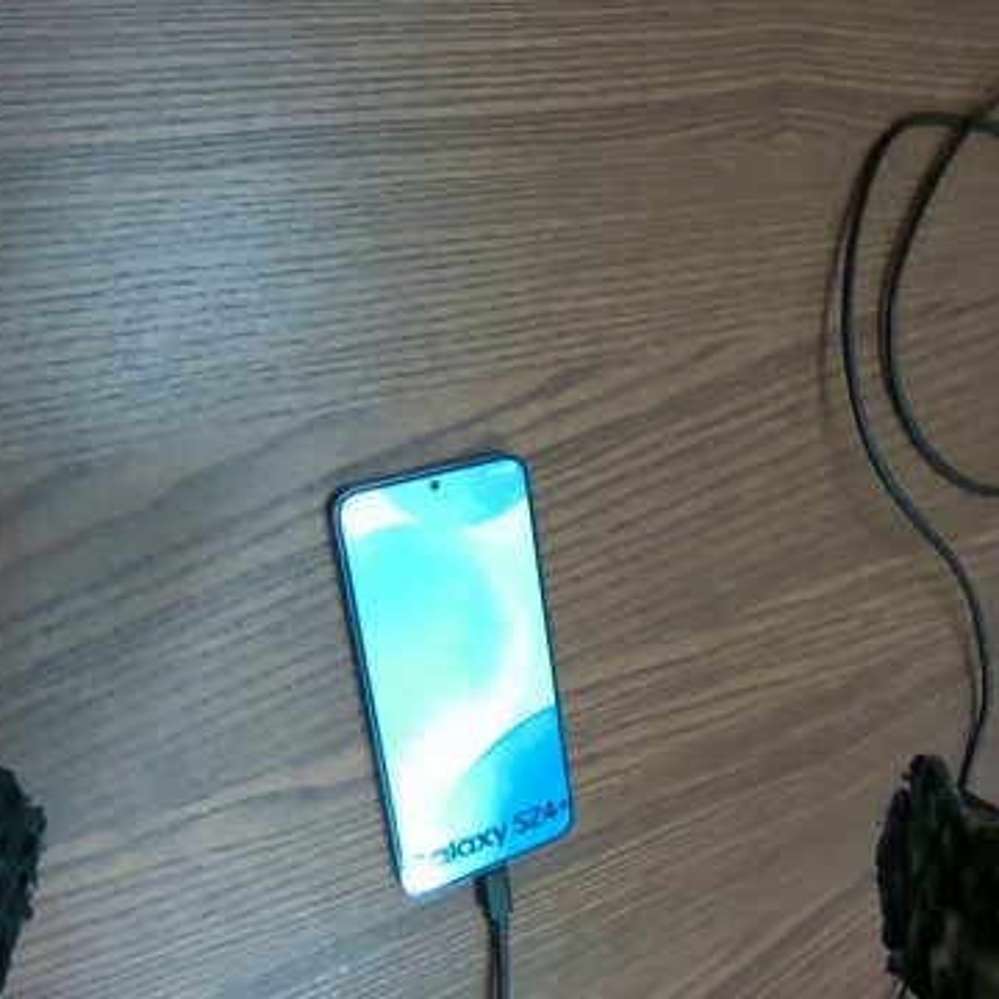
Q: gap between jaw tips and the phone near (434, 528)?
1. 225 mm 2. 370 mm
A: 1. 225 mm
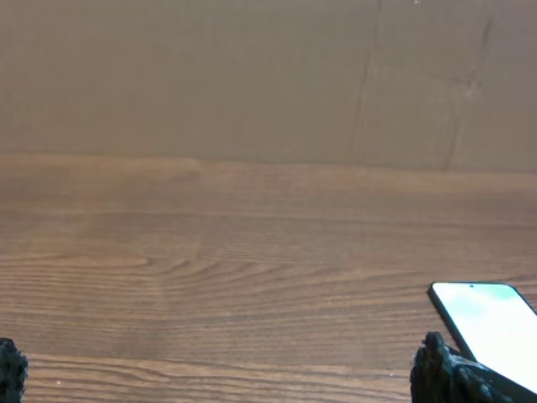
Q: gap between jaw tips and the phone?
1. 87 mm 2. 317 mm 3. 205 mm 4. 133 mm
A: 2. 317 mm
